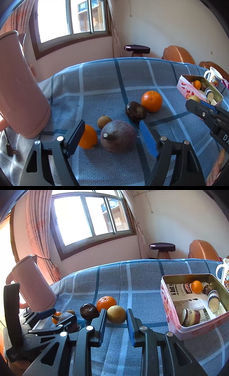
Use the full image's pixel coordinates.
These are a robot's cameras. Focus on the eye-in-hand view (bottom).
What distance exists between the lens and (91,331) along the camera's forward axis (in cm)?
7.1

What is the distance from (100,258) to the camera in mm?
1323

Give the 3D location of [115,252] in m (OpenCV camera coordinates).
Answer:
(-0.002, -0.655, 1.525)

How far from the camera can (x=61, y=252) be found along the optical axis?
0.854 metres

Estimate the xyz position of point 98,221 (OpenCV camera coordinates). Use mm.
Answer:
(-301, -1174, 1179)

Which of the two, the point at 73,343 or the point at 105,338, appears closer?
the point at 73,343

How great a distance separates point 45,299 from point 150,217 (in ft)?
8.465

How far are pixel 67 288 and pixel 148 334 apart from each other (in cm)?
34.5

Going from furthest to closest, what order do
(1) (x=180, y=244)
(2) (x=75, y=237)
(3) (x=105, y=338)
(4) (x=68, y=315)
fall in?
(1) (x=180, y=244) → (2) (x=75, y=237) → (4) (x=68, y=315) → (3) (x=105, y=338)

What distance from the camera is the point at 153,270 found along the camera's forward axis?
24.7 cm

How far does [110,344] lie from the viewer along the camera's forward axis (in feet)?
0.454

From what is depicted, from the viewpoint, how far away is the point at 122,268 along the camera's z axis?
0.277 metres

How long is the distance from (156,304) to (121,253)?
1644 mm

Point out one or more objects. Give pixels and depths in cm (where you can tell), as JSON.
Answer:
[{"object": "kettle", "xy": [33, 287]}, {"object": "yellowish round fruit", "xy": [116, 314], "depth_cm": 10.5}, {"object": "tin", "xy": [167, 309], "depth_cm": 14.8}]

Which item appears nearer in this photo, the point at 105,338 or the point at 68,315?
the point at 105,338

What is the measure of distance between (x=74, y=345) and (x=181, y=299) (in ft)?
0.778

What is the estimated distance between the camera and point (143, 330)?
0.236 feet

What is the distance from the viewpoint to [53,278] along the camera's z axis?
2.525ft
